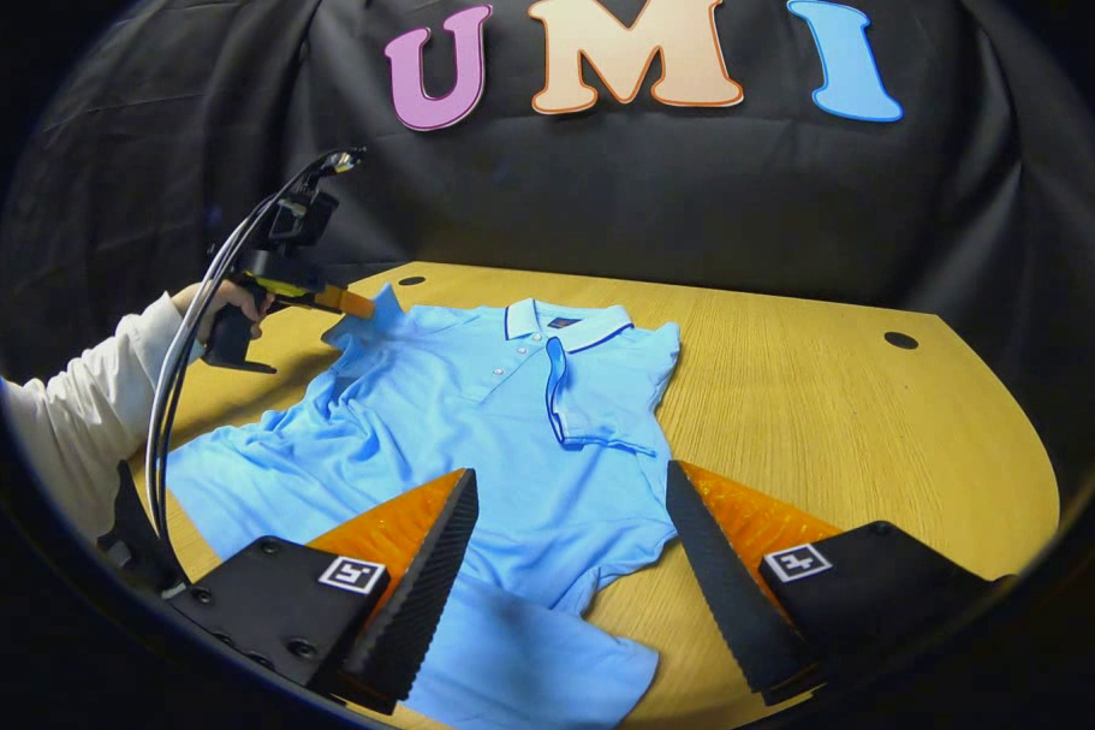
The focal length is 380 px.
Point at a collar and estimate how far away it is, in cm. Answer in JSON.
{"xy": [602, 320], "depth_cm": 49.4}
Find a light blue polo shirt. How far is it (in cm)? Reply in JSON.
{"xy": [512, 392], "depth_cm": 35.5}
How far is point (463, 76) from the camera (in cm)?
60.1
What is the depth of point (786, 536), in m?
0.077
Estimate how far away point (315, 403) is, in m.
0.300
